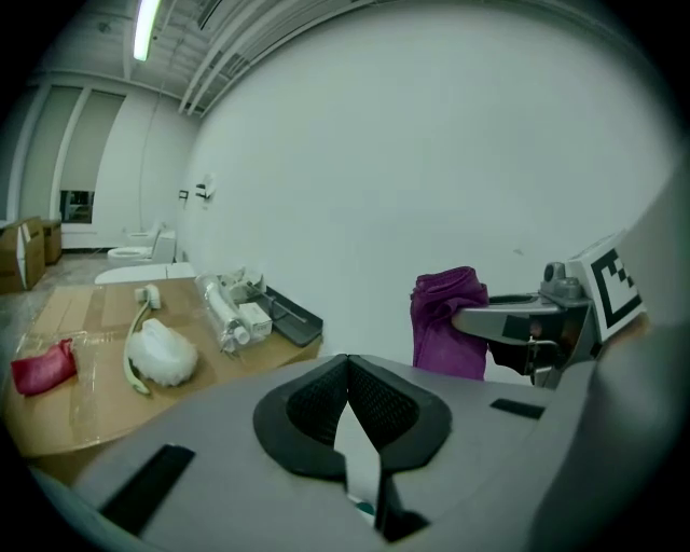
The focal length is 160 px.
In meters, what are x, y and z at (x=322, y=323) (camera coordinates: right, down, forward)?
(-0.068, 0.153, 0.492)

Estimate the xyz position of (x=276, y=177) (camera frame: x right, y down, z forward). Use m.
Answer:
(-0.280, -0.402, 0.584)

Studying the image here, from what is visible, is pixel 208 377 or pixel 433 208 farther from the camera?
pixel 433 208

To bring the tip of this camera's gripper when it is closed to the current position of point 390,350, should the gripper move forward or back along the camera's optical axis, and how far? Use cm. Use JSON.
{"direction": "forward", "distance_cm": 28.5}

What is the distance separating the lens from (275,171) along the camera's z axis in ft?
1.927

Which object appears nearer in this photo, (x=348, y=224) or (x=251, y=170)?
(x=348, y=224)

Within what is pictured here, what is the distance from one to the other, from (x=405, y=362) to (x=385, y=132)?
0.635 meters

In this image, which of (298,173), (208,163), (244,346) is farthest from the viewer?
(208,163)

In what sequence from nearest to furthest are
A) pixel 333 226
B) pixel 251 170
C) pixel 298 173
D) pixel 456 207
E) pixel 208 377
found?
pixel 208 377 < pixel 456 207 < pixel 333 226 < pixel 298 173 < pixel 251 170

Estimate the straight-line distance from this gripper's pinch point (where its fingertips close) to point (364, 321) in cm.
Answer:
33.0

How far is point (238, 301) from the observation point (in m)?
0.508

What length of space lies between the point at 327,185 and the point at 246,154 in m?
0.694

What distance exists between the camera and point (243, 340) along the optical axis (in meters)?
0.348

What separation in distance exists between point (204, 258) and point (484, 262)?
1551mm

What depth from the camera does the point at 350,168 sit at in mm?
427

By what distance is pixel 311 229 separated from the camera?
50.4 centimetres

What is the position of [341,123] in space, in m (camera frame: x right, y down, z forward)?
(-0.012, -0.513, 0.434)

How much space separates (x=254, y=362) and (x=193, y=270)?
55.27 inches

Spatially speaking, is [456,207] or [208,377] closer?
[208,377]

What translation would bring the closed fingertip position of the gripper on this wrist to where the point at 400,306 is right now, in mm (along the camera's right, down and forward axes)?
(128, 24, 272)

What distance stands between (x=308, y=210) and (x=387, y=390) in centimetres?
53.2

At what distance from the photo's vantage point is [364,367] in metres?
0.084

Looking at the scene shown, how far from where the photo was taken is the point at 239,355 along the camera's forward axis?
329 mm

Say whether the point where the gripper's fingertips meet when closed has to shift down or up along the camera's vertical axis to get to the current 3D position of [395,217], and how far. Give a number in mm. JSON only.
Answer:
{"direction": "up", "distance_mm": 195}

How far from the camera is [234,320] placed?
1.212 ft

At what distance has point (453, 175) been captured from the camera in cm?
30.3

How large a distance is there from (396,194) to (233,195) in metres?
0.891
